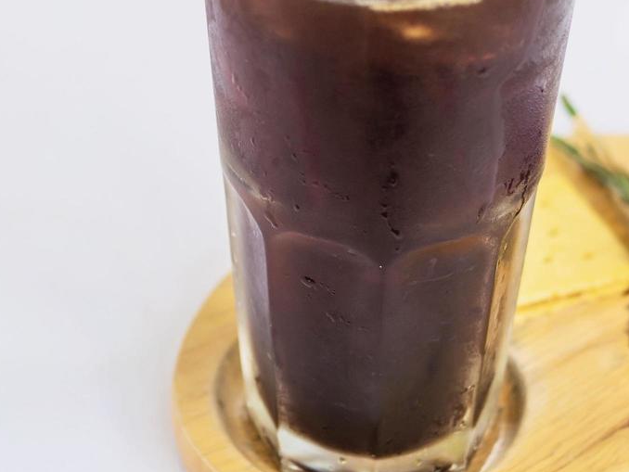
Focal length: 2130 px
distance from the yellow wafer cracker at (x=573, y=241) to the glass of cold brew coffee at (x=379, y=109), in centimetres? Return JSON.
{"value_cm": 14.6}
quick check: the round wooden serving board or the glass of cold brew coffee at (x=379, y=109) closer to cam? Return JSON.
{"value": "glass of cold brew coffee"}
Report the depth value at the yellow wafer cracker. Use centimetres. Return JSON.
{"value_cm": 57.3}
